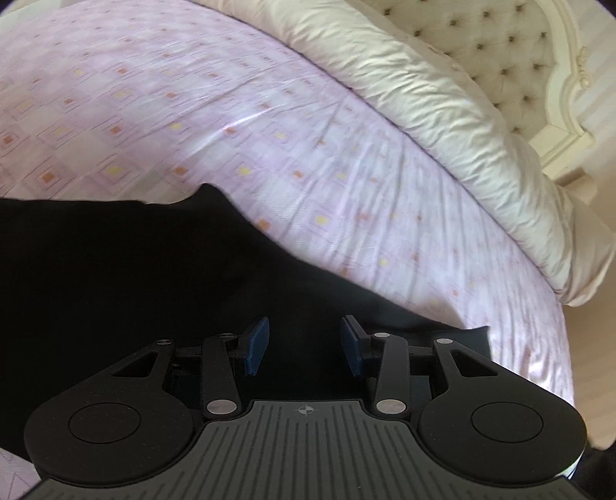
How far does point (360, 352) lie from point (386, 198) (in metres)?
0.283

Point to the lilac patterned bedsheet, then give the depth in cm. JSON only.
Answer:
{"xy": [193, 115], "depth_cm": 25.0}

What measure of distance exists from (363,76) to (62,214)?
20.01 inches

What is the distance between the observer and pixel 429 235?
360 millimetres

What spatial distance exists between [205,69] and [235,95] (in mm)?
67

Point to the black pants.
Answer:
(135, 277)

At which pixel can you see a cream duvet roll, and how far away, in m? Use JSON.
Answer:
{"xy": [424, 115], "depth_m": 0.462}

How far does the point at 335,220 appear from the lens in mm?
277

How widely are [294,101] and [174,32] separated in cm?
24.8

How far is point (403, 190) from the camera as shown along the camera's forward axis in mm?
384

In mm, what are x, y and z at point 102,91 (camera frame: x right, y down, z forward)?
(-210, -170, 207)

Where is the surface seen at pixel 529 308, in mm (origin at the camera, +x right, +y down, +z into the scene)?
(474, 113, 457)

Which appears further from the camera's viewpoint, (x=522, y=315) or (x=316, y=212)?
(x=522, y=315)

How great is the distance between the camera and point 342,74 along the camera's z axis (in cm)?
45.9

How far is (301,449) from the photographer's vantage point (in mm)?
48

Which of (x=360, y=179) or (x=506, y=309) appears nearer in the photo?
(x=360, y=179)

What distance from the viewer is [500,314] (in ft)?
1.235

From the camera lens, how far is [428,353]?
0.286 ft

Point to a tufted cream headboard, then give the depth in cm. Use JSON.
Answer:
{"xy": [501, 50], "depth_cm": 75.6}

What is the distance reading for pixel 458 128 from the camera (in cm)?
46.2

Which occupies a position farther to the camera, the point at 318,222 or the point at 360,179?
the point at 360,179
